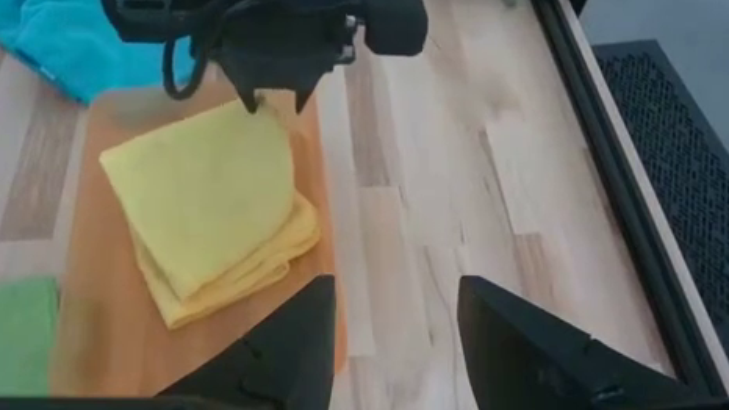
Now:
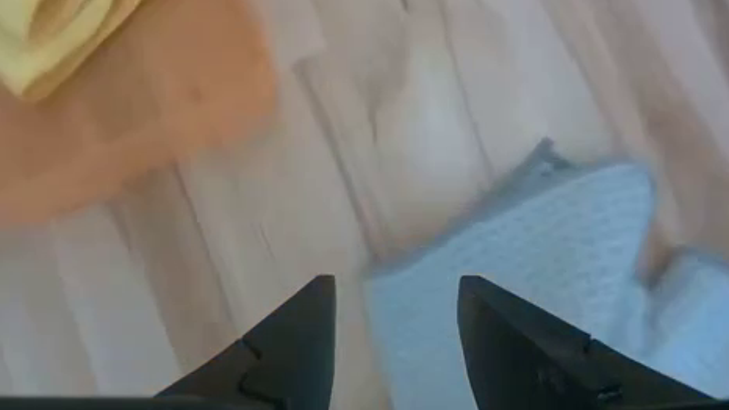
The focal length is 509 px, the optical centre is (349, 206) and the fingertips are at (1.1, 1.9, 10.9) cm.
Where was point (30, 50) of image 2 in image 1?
[183, 304]
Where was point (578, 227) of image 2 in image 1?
out of view
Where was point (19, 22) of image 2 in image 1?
[184, 293]
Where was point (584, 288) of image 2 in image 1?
out of view
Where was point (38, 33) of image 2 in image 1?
[193, 298]
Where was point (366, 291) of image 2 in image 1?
out of view
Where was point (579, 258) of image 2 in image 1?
out of view
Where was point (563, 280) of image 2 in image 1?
out of view
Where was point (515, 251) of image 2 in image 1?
out of view
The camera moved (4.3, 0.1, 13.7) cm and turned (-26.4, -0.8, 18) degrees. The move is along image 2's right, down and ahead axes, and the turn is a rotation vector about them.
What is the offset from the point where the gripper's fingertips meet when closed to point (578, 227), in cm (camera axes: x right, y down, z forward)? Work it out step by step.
Match in image 1: out of view, so can't triangulate
Depth ≈ 22.6 cm
Right of the camera = (x - centre x) × depth / focal length = (578 - 349) × 22.6 / 509 = 10.2 cm
Down from the camera = (y - centre y) × depth / focal length = (227 - 206) × 22.6 / 509 = 0.9 cm
Offset = (right, down, depth) - fingertips = (10.2, 0.9, 22.6) - (1.1, 1.9, 10.9) = (9.1, -1.0, 11.7) cm
Between the fingers? no
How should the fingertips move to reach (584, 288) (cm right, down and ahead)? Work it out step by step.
Match in image 1: out of view, so can't triangulate
Depth ≈ 21.6 cm
Right of the camera = (x - centre x) × depth / focal length = (584 - 349) × 21.6 / 509 = 10.0 cm
Down from the camera = (y - centre y) × depth / focal length = (288 - 206) × 21.6 / 509 = 3.5 cm
Offset = (right, down, depth) - fingertips = (10.0, 3.5, 21.6) - (1.1, 1.9, 10.9) = (8.9, 1.6, 10.7) cm
Between the fingers? no
